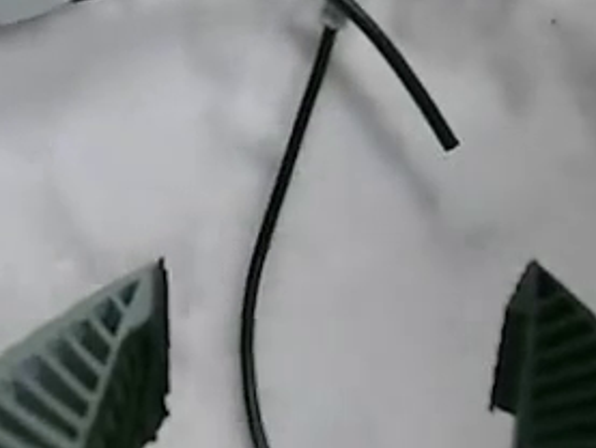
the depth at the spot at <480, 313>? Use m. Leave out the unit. 0.211
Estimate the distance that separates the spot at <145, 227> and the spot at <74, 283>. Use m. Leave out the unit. 0.020
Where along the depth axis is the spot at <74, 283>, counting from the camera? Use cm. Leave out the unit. 21.0
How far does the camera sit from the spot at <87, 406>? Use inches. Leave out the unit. 4.1
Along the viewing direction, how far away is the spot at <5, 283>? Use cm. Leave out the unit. 21.0
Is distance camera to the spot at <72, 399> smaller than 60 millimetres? nope
